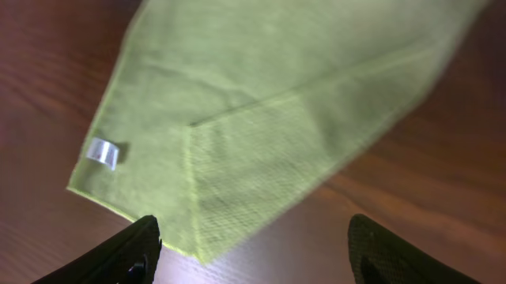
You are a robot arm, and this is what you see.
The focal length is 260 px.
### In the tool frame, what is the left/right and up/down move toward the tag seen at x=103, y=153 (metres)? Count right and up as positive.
[-0.151, -0.048]

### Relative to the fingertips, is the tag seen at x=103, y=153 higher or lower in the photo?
higher

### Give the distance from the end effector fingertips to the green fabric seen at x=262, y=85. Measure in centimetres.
16.0

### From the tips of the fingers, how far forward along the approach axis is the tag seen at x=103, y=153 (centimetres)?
15.8

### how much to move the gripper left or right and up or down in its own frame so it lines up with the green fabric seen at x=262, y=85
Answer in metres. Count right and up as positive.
[0.010, 0.021]

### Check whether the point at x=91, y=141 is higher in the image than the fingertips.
yes

